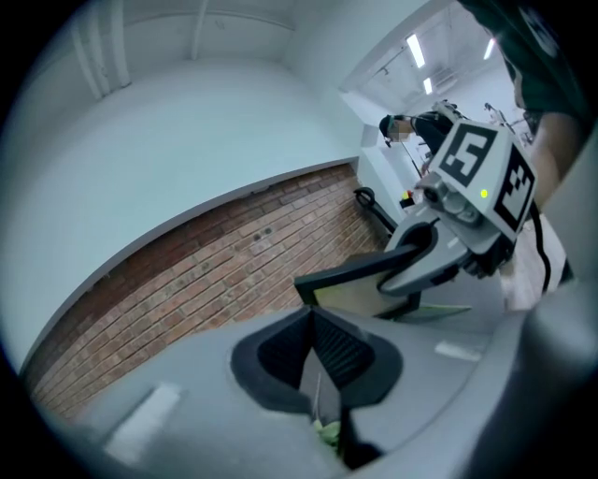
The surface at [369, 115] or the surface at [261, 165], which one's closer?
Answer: the surface at [261, 165]
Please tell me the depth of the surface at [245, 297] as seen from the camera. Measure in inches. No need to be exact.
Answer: 25 in
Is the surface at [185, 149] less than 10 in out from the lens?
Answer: no
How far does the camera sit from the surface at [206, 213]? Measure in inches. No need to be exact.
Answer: 24 in
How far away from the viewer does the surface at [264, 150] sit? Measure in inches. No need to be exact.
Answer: 27 in
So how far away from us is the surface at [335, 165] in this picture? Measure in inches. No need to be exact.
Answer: 42 in
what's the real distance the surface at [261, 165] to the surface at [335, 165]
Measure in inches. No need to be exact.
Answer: 26 in
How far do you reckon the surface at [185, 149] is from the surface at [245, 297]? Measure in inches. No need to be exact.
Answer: 30 in
